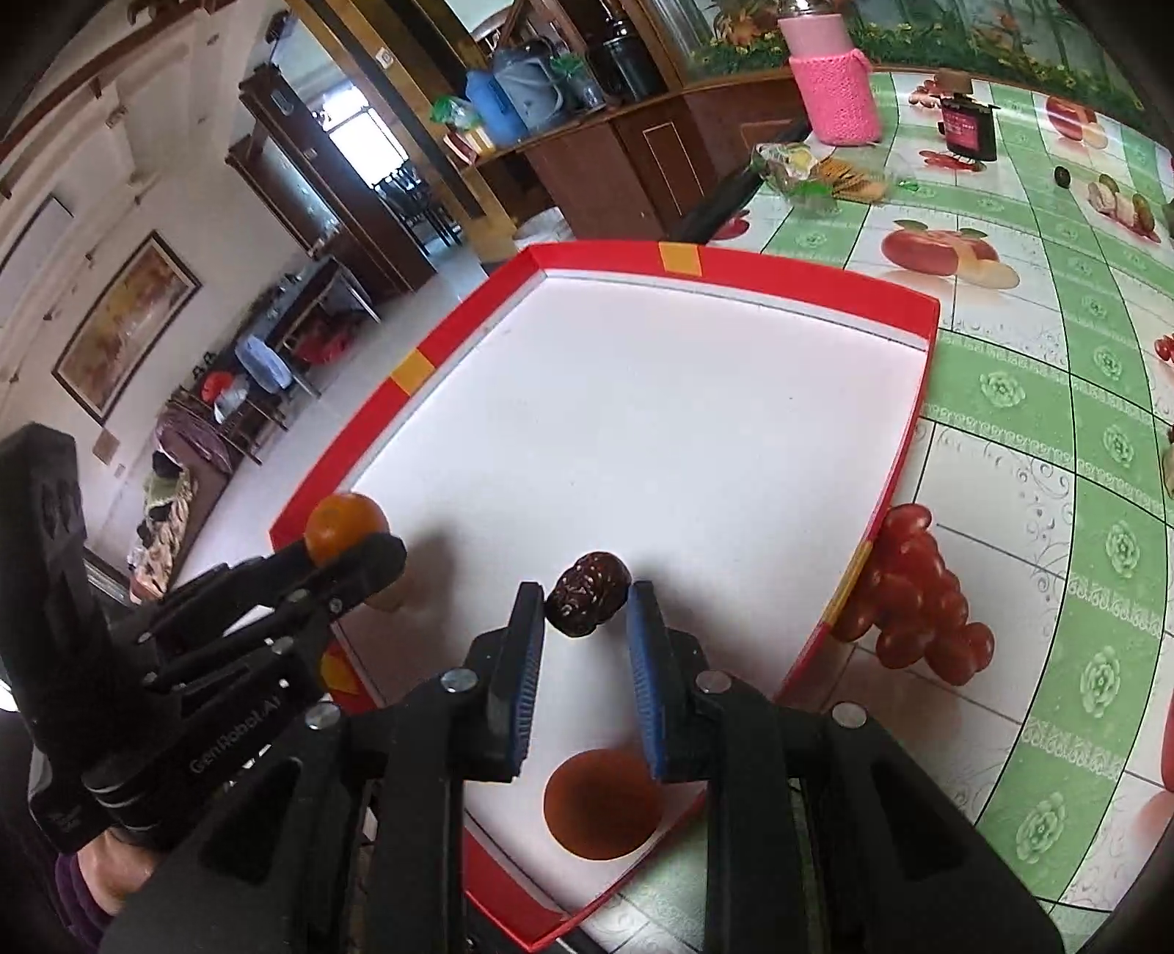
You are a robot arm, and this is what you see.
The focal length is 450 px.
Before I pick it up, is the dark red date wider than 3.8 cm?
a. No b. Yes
a

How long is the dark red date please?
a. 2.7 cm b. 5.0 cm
a

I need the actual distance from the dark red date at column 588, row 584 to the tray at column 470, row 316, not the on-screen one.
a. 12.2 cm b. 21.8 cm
b

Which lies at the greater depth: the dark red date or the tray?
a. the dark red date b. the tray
b

